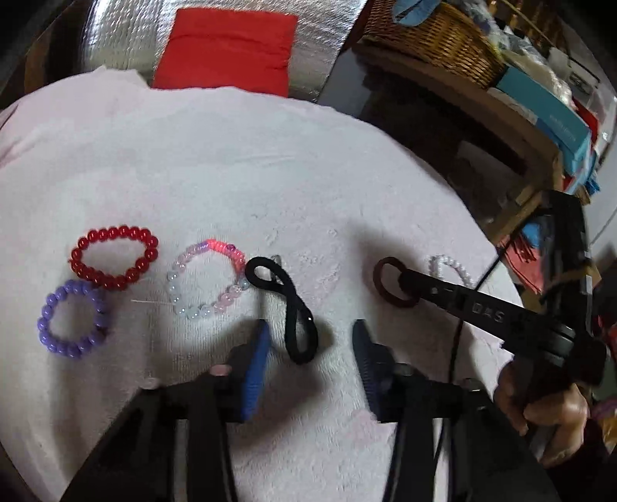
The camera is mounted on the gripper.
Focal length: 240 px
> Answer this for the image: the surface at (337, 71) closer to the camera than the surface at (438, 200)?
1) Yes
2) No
2)
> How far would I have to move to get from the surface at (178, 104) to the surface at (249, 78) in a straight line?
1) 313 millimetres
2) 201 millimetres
1)
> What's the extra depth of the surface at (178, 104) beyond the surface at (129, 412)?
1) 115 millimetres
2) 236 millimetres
2)
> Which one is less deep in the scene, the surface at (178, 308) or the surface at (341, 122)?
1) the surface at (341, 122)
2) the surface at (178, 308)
2)
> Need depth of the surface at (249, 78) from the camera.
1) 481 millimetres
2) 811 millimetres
1)
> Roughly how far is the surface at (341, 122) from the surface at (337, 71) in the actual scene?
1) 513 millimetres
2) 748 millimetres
1)
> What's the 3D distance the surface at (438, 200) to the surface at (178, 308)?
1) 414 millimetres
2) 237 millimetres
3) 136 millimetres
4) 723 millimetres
1)
